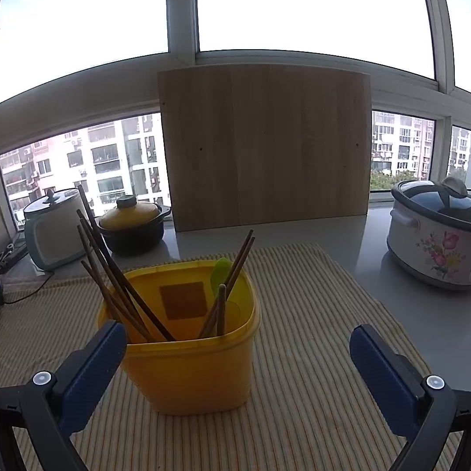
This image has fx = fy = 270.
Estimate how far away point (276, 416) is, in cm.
25.2
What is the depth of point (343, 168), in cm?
68.1
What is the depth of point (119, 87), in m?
0.55
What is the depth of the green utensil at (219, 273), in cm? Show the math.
True size ≈ 4.1 cm
Endpoints: (212, 294), (225, 258)
Size in the image = √((225 - 212)² + (294 - 258)²) = 38 px
Depth = focal length · true size / size in the image = 270 · 4.1 / 38 = 29.1 cm
